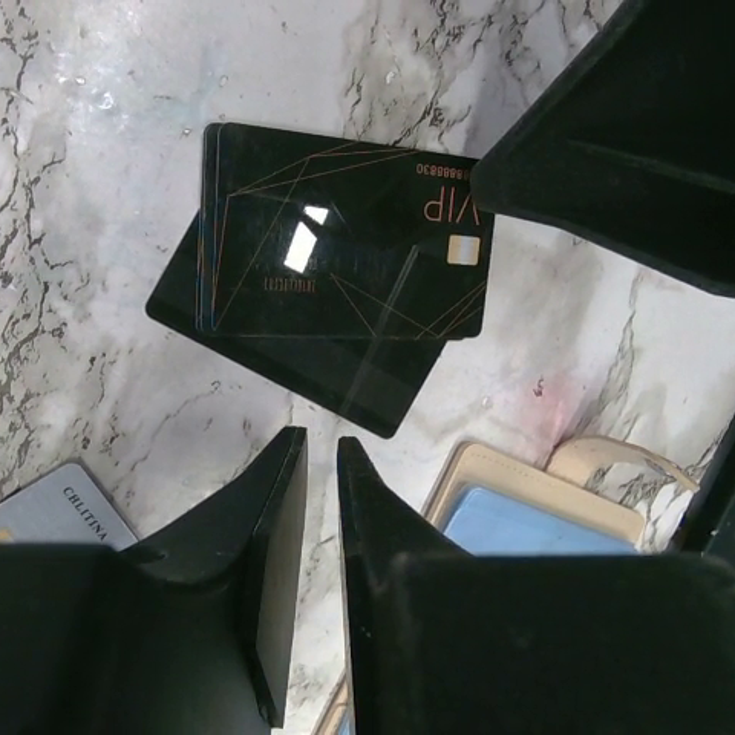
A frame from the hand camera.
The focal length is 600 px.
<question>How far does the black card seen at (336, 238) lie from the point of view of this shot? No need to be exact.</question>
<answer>17cm</answer>
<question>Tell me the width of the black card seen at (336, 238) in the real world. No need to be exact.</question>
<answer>5cm</answer>
